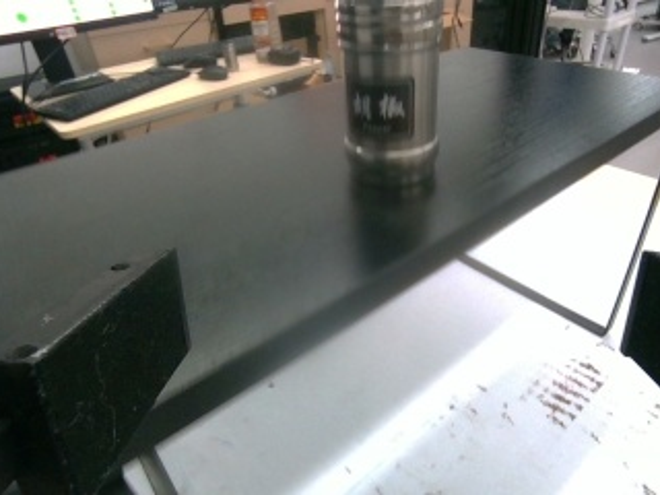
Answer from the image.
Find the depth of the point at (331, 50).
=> Approximately 105.4 in.
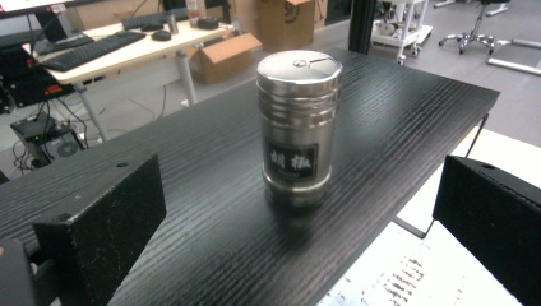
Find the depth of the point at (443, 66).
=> Approximately 93.2 in.
